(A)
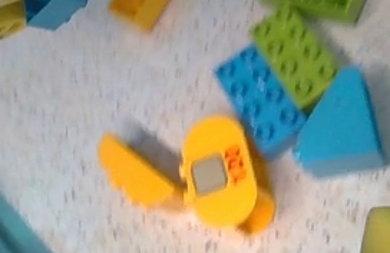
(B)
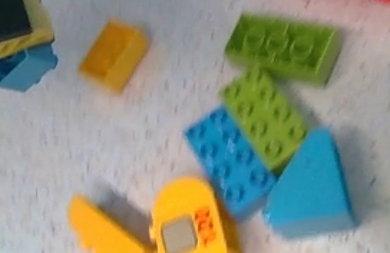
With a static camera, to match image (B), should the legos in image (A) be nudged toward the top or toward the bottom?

toward the bottom

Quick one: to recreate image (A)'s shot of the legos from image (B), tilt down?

yes

